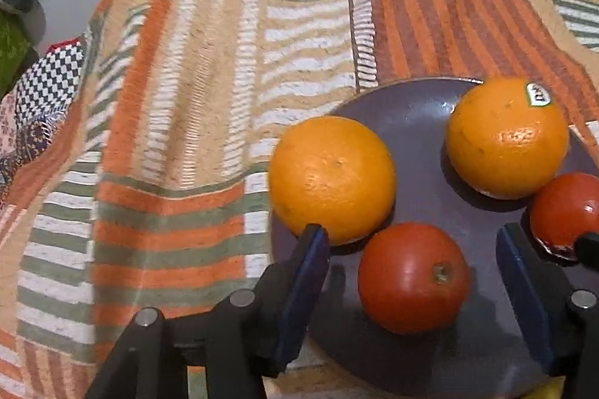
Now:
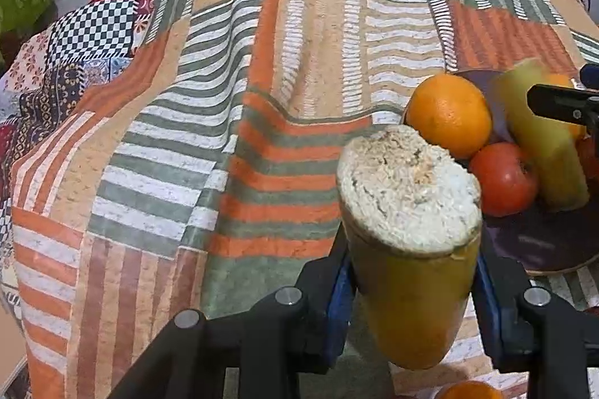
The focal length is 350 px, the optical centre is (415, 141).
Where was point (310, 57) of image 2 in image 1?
[192, 104]
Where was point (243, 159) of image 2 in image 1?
[108, 264]
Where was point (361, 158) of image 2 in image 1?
moved
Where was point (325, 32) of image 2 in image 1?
[214, 64]
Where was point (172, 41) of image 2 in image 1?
[86, 100]
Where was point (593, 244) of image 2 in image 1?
hidden
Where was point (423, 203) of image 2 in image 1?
out of view
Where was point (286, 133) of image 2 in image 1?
[162, 213]
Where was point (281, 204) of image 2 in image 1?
[157, 307]
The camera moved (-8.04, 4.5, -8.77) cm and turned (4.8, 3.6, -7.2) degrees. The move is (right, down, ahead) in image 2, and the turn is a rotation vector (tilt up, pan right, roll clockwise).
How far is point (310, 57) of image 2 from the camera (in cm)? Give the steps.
Same point in image 1: (192, 104)
Lens distortion: too large to triangulate
Depth by eye ~ 29.9 cm
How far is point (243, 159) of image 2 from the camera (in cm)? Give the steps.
Same point in image 1: (108, 264)
Lens distortion: too large to triangulate
Depth by eye ~ 20.3 cm
